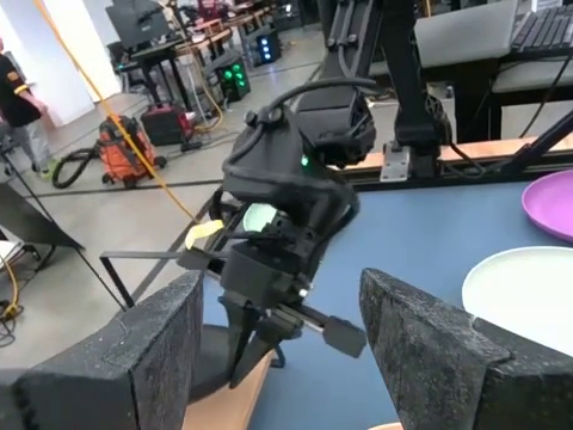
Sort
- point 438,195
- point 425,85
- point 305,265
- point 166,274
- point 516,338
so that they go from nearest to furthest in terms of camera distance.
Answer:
1. point 516,338
2. point 305,265
3. point 425,85
4. point 438,195
5. point 166,274

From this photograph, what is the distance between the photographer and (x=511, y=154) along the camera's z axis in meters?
0.757

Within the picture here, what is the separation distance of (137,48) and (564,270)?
4586mm

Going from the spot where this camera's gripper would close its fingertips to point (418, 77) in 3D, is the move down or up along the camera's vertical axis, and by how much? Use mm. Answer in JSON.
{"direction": "up", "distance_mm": 227}

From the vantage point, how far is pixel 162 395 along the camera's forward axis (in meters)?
0.068

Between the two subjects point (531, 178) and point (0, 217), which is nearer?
point (531, 178)

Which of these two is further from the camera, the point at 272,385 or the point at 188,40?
the point at 188,40

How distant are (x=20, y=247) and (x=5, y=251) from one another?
0.322 ft

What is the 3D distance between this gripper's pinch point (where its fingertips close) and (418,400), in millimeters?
42

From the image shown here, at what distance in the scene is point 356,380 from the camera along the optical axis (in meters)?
0.444

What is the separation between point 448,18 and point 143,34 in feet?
12.453

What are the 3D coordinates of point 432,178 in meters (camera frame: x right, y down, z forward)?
(0.274, -0.069, 0.756)

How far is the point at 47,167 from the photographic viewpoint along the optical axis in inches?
161.28

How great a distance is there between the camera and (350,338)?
30.3 centimetres

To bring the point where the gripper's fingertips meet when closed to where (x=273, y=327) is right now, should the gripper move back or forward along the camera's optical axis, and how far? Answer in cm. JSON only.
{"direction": "forward", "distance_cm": 21.4}

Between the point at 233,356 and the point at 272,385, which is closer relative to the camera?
the point at 233,356

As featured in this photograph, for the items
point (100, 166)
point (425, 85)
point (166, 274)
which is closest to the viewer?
point (425, 85)

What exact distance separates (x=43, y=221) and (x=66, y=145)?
8.854ft

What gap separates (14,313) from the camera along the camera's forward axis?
7.248 feet

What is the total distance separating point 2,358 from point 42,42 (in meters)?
4.650

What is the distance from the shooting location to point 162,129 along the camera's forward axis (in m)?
4.183

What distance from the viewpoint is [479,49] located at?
3.063 ft

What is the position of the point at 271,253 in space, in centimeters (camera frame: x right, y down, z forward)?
(-1.2, 3.0, 29.9)

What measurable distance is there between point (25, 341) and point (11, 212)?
97.9cm

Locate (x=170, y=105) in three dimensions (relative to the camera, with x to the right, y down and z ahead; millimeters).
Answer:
(-1313, -1227, 4255)

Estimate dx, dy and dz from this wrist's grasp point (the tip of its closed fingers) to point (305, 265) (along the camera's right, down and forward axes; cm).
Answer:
(1.3, 2.0, 20.2)

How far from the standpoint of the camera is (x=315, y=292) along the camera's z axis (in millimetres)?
583
